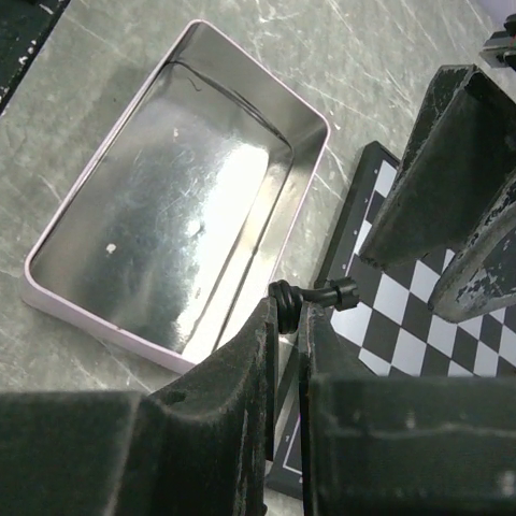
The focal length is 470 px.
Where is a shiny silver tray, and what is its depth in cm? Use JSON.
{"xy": [153, 258], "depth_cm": 28.5}
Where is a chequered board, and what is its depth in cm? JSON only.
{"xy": [405, 343], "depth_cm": 37.1}
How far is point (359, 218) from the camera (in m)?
0.373
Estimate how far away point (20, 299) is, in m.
0.241
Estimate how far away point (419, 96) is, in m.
0.484
